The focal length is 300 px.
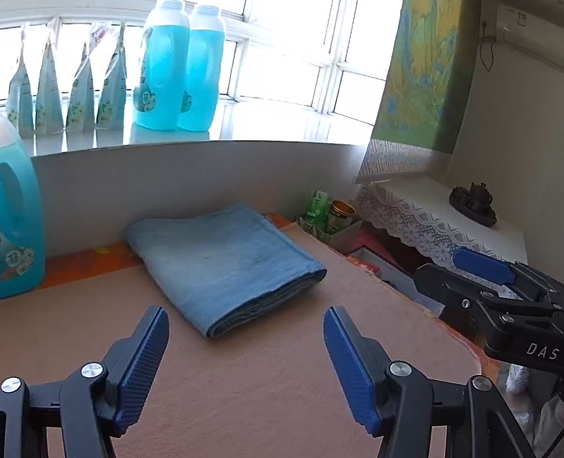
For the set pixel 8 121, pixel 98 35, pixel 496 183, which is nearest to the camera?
pixel 8 121

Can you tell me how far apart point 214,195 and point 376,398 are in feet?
1.648

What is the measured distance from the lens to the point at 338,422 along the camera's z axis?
25.4 cm

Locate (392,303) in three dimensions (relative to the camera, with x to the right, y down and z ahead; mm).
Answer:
(188, 122, 465)

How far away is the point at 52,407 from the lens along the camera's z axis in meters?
0.051

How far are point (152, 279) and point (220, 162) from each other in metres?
0.239

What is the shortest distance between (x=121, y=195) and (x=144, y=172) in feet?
0.162

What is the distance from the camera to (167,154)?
427 millimetres

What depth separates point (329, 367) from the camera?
319mm

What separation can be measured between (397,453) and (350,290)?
437 mm

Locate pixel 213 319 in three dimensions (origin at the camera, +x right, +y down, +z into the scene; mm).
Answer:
(-75, 101, 313)

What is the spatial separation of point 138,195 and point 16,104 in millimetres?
276

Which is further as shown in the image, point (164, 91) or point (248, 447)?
point (164, 91)

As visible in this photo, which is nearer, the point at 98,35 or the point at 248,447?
the point at 248,447

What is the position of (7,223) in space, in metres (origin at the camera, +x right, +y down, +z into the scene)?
(-0.318, -0.009, 0.236)

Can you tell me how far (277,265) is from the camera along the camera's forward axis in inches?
16.84

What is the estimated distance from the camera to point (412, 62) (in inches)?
31.24

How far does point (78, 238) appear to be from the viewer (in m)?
0.374

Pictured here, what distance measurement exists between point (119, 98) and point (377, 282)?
56.0 cm

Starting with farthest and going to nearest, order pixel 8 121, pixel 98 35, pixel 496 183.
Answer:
pixel 496 183 → pixel 98 35 → pixel 8 121

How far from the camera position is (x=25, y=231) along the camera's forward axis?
262 millimetres

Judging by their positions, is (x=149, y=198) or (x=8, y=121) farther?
(x=149, y=198)

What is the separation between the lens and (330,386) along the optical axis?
0.295 meters
